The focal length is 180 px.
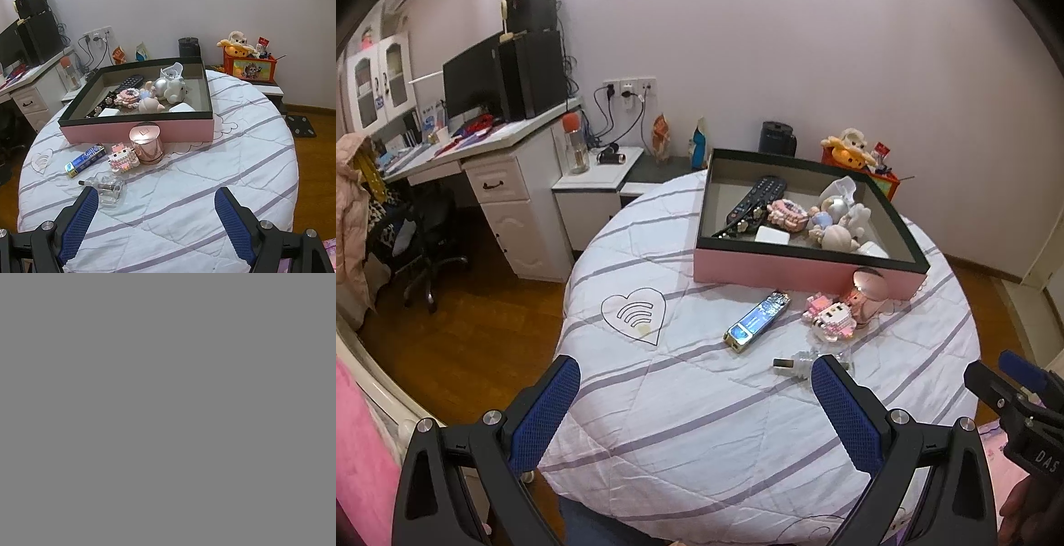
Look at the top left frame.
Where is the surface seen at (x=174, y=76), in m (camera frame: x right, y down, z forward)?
(0.016, -0.137, 0.389)

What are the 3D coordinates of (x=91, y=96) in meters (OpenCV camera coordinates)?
(-0.189, -0.102, 0.409)

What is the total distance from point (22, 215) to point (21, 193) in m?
0.050

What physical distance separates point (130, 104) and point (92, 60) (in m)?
1.168

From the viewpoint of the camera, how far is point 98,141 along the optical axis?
31.4cm

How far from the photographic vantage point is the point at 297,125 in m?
1.204

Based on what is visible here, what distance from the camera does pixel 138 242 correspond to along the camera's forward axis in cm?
18.1

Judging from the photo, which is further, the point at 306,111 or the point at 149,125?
the point at 306,111

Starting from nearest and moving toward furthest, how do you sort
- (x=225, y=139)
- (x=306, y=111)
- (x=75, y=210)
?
(x=75, y=210) < (x=225, y=139) < (x=306, y=111)

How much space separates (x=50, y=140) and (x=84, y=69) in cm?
118.3

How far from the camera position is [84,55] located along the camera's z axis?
1.219 m

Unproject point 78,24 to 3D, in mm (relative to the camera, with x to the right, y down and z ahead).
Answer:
(-662, -874, 1034)

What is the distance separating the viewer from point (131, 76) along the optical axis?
44.9 cm

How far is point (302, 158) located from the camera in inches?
39.52

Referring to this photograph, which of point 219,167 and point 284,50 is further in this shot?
point 284,50

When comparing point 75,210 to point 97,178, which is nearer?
point 75,210

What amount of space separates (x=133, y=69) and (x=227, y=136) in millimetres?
304

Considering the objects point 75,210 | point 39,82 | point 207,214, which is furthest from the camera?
point 39,82

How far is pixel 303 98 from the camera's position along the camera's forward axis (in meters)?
1.242

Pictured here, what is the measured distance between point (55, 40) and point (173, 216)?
4.615ft

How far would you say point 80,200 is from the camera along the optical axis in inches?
3.42

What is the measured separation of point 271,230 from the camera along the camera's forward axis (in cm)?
6.5

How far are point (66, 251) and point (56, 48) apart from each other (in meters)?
1.412
